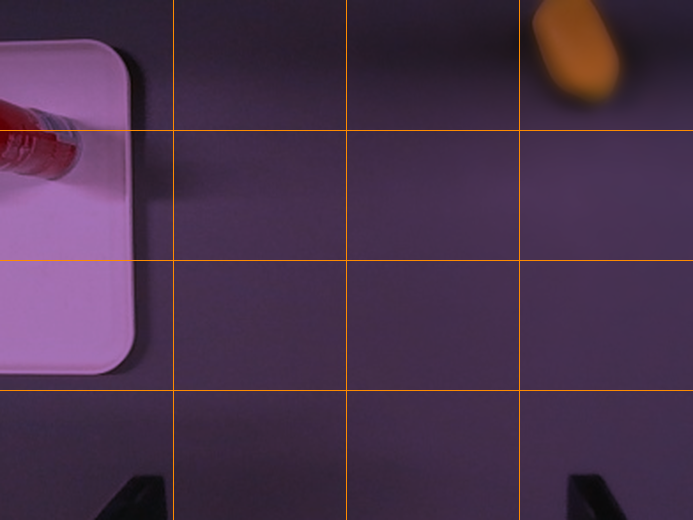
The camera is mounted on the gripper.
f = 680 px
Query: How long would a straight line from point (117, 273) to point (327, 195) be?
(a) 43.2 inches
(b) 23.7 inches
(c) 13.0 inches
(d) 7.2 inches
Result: d
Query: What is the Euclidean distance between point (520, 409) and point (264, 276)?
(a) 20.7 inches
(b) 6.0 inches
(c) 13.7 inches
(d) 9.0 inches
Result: d
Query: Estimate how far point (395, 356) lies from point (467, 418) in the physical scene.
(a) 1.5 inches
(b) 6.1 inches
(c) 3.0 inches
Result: c
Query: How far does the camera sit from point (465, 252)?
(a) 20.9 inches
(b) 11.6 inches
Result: a
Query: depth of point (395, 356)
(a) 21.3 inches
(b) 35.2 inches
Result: a
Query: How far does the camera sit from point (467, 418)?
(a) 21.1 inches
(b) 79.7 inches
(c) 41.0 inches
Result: a
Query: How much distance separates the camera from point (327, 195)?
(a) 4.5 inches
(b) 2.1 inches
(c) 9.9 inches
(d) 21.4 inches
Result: d
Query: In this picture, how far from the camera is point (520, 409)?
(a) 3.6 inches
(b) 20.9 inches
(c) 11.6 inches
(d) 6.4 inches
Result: b
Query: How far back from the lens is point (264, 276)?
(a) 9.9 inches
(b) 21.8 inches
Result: b
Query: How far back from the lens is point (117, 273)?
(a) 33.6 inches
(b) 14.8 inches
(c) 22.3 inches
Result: c
